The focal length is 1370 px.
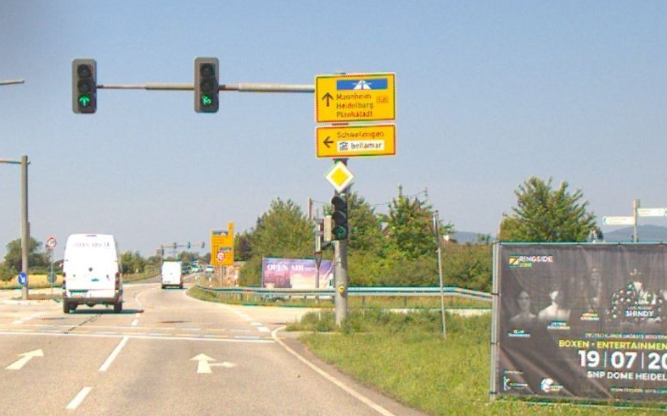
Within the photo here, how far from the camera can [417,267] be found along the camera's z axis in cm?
7221

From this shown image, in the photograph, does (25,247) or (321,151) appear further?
(25,247)

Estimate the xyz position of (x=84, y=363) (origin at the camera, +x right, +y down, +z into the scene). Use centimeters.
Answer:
(-431, 256, 2344)

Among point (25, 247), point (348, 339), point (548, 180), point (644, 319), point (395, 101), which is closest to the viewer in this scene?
point (644, 319)

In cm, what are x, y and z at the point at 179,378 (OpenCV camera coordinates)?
(-231, 244, 2042)

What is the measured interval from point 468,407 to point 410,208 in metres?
60.9

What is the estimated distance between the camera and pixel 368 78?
1417 inches

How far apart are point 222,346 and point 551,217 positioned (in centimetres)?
4134

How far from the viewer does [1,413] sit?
1493 centimetres

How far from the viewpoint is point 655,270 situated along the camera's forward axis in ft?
51.9

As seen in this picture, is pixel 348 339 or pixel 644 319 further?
pixel 348 339

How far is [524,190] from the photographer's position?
228 feet

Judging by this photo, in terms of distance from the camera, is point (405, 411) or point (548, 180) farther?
point (548, 180)

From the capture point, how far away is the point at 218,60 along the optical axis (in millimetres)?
36245

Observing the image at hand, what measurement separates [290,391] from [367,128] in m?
17.9

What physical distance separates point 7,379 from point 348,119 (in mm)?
17831

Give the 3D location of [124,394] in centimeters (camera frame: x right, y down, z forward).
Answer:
(-273, 231, 1765)

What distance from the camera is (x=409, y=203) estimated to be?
252 feet

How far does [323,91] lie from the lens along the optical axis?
36118 mm

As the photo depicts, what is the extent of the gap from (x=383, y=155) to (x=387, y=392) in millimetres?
18035

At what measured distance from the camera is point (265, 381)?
2033cm

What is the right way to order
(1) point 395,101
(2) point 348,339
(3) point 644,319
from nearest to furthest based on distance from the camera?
(3) point 644,319 < (2) point 348,339 < (1) point 395,101

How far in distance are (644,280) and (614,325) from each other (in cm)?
60
